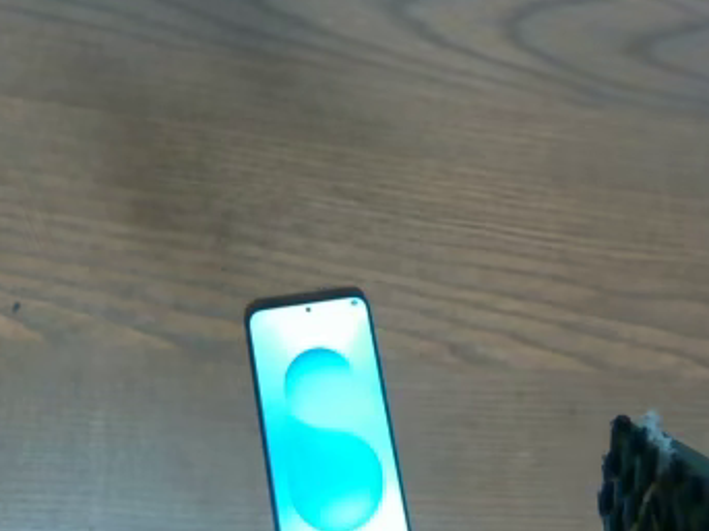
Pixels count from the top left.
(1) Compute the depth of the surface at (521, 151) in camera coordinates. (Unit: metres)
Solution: The camera is 0.476 metres from the surface at (521, 151).
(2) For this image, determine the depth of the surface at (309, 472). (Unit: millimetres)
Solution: Estimated at 382 millimetres.
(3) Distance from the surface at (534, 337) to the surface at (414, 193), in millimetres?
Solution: Close to 121 millimetres.
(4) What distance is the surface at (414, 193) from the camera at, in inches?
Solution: 17.5 inches, roughly.
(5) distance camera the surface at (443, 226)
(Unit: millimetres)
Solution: Maybe 446 millimetres.
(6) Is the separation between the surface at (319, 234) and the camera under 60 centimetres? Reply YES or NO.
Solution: YES
